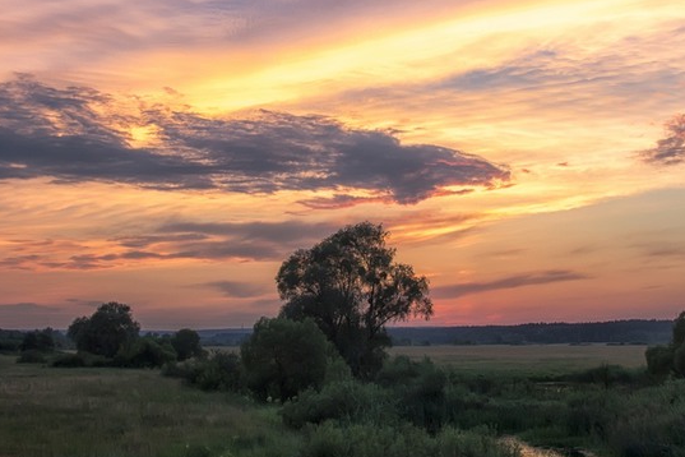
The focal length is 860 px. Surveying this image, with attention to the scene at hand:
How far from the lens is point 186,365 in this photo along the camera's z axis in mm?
72871

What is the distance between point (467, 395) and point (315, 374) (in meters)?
8.43

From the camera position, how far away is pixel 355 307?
6242cm

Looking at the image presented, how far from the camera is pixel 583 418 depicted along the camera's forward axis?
3376 cm

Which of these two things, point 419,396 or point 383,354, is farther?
point 383,354

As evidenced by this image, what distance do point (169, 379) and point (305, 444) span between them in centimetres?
5413

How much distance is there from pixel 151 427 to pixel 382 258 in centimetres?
3261

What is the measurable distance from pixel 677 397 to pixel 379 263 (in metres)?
33.5

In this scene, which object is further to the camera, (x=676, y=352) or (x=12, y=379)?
(x=12, y=379)

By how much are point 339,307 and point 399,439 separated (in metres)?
45.5

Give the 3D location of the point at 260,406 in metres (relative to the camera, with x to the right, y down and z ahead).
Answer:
(-4.07, 9.07, 44.60)

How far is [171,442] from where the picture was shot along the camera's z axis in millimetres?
27411

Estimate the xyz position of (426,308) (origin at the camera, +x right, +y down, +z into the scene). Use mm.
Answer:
(6281, 5952, 63641)

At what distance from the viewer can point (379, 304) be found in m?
63.2

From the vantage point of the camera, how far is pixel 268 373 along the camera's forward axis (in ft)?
153

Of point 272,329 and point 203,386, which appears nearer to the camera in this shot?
point 272,329

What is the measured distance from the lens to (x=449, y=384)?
42.6 m

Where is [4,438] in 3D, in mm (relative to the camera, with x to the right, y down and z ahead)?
(-10324, 6477, 27854)

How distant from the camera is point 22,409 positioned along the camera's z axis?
38.8m

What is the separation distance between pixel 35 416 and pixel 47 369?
48.7 meters

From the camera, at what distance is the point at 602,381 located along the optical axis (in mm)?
63657

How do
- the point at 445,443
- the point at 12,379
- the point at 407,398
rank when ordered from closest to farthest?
the point at 445,443 → the point at 407,398 → the point at 12,379

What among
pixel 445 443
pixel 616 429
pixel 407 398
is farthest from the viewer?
pixel 407 398
